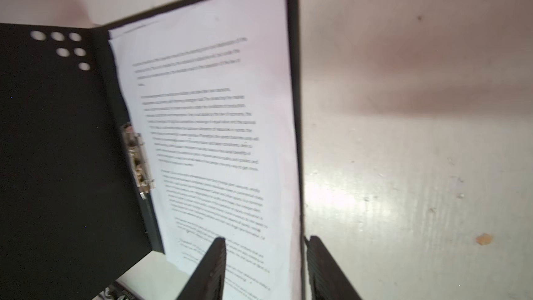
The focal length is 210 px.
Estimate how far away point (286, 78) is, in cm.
14.4
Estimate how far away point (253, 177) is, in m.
0.184
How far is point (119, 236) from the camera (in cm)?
28.9
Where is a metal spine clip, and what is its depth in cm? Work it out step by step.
Location: (133, 140)
Endpoints: (128, 122), (147, 193)
Span in the image = √((147 − 128)² + (193 − 122)²) = 73 px
True span ≈ 9.5 cm
Depth = focal length × true span / span in the image = 210 × 9.5 / 73 = 27.3 cm
